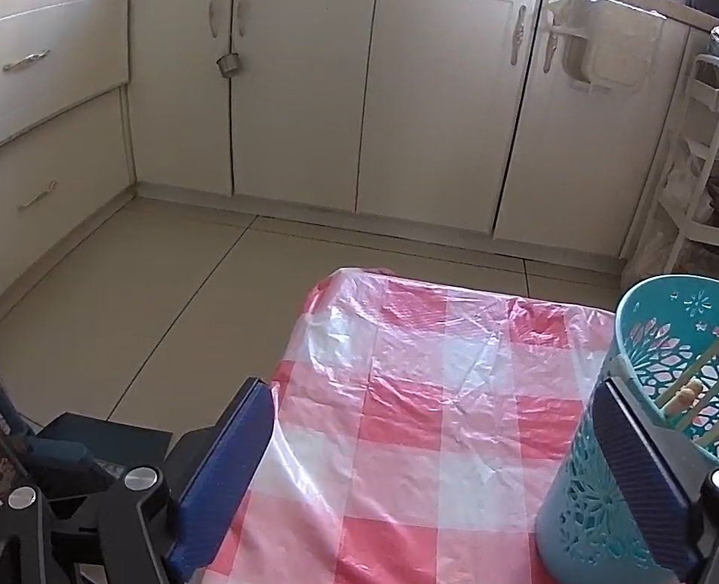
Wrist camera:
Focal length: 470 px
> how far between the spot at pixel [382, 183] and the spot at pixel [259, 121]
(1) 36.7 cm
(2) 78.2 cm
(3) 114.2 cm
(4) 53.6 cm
1
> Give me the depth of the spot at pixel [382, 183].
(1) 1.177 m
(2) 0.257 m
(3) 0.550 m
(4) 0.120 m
1
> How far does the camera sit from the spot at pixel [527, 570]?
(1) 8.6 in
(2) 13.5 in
1
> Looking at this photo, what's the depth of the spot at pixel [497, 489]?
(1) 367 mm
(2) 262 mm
2
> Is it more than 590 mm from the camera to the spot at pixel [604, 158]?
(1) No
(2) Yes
2
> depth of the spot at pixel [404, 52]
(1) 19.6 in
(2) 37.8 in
2
